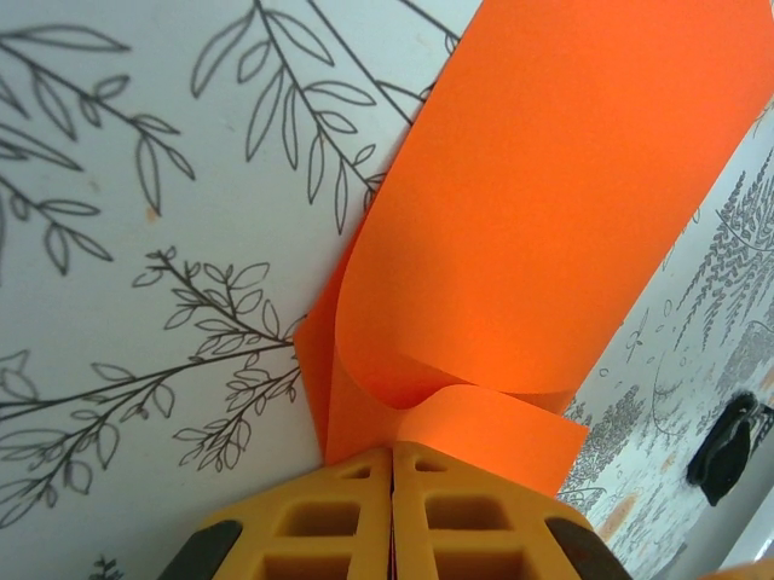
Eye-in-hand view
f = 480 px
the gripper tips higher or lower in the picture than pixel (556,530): higher
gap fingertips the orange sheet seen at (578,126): 7.3 cm
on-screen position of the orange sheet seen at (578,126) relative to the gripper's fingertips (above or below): above
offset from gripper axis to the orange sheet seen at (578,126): right: 3.3 cm; up: 6.2 cm
